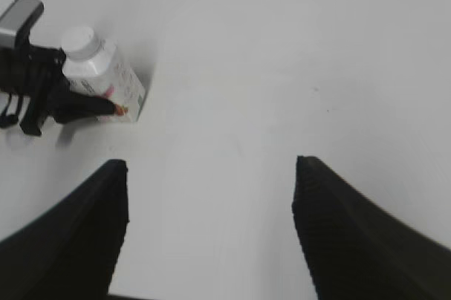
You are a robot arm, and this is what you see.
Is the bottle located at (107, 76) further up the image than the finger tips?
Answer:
Yes.
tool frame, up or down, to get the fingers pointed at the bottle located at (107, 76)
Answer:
Down.
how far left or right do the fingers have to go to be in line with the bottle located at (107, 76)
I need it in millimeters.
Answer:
Left: 111 millimeters.
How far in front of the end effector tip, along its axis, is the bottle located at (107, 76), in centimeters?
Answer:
28.8 centimeters.
